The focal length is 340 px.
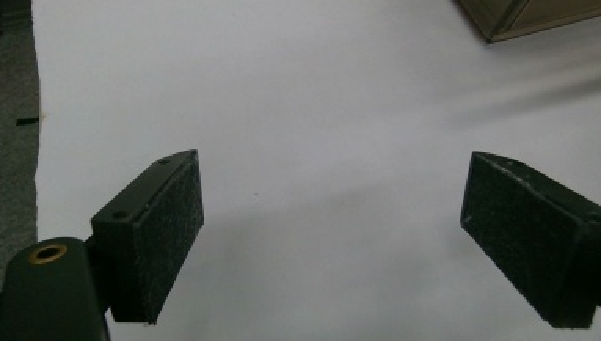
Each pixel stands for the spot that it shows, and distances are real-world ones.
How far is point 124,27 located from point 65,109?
0.050 metres

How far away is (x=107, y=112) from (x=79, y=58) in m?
0.035

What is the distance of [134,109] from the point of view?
0.474 ft

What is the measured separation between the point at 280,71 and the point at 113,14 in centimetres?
9.0

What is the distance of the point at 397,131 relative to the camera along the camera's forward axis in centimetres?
14.3

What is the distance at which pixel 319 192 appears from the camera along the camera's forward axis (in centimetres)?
13.2

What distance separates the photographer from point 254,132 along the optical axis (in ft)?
0.464

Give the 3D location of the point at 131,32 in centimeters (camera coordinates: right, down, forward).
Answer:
(-8.2, -6.7, 16.1)

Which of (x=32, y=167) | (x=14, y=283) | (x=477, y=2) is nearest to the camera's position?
(x=14, y=283)

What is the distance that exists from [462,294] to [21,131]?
3.584 ft

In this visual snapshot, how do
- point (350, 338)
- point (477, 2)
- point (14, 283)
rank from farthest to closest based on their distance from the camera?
1. point (477, 2)
2. point (350, 338)
3. point (14, 283)

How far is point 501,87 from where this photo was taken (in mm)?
153

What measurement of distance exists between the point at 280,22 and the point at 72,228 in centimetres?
12.7

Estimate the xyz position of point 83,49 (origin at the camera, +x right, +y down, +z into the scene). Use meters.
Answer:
(-0.102, -0.057, 0.156)

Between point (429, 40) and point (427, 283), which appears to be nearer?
point (427, 283)

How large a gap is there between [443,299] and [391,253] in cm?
2.2

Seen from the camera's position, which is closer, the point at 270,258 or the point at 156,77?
the point at 270,258

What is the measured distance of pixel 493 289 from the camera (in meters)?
0.119

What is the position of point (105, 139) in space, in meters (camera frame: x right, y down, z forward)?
(-0.080, -0.013, 0.138)

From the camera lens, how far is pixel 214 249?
0.122 metres

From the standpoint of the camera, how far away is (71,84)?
148 mm

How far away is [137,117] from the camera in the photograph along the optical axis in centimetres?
14.3

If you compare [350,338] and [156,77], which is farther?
[156,77]
